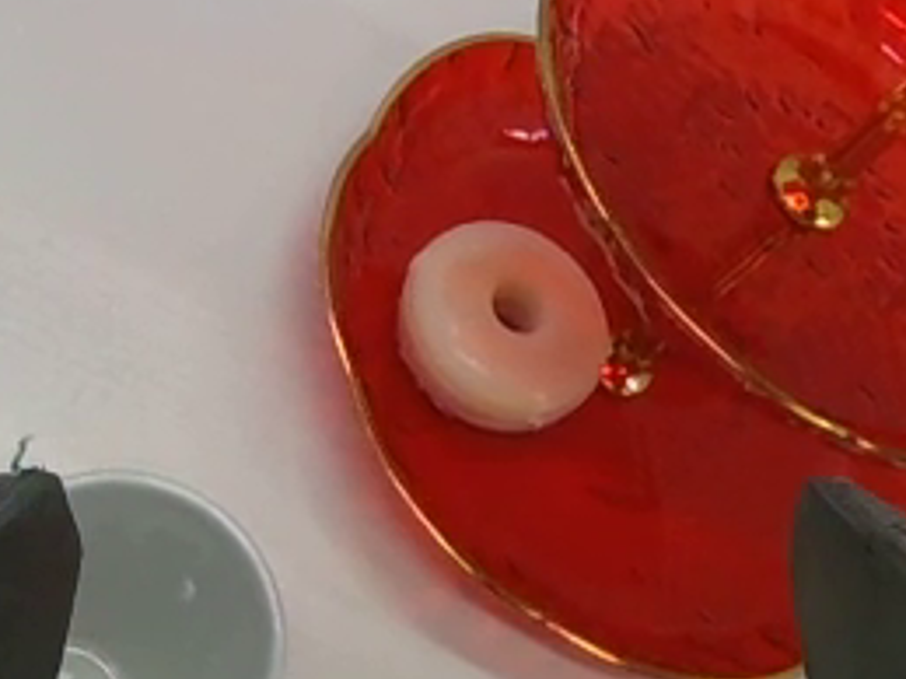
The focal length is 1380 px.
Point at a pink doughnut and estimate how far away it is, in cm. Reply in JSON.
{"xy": [501, 320], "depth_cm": 43.8}
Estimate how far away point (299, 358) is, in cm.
42.2
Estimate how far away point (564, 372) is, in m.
0.427
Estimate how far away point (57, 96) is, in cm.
42.8
